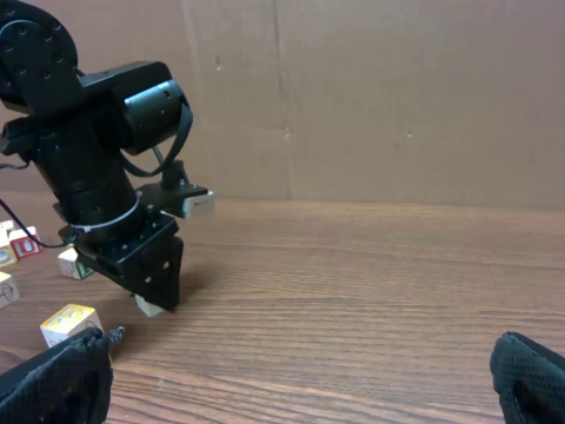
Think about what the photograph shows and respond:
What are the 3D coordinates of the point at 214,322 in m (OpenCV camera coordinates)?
(-0.068, 0.111, 0.392)

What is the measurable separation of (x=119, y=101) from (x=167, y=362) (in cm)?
22.5

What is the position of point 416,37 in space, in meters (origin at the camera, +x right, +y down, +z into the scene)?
(0.181, -0.236, 0.501)

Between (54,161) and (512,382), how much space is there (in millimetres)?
312

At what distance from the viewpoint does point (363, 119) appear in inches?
22.35

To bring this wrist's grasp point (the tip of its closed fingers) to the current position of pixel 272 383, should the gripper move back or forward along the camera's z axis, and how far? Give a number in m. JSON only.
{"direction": "forward", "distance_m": 0.221}

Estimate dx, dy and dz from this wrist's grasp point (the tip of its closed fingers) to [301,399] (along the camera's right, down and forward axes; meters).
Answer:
(0.009, 0.112, 0.203)

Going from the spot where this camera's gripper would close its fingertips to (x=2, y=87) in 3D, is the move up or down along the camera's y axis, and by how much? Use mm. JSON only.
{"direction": "up", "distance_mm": 113}

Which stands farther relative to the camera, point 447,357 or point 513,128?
point 513,128

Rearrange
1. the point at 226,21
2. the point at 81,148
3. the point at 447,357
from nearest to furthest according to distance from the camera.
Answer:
the point at 81,148 < the point at 447,357 < the point at 226,21

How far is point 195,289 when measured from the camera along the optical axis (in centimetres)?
44.7

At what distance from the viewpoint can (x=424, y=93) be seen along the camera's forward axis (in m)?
0.527

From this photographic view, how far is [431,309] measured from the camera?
1.230 feet

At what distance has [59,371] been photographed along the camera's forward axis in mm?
75

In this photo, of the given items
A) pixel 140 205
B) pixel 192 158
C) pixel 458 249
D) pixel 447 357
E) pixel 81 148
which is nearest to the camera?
pixel 81 148

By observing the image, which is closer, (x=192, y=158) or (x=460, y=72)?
(x=460, y=72)

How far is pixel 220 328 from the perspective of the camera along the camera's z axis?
38.2 cm

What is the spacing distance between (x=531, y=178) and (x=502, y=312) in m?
0.272

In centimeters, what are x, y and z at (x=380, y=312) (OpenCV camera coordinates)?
(9.9, 10.1, 37.9)

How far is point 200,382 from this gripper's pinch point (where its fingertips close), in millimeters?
265

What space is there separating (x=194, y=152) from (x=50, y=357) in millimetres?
624

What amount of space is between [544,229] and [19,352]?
62.8 centimetres

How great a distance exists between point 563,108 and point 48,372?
0.610 meters

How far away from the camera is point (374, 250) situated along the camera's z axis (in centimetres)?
48.8

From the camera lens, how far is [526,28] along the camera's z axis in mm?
458

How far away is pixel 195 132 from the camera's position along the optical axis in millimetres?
659

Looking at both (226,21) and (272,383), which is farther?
(226,21)
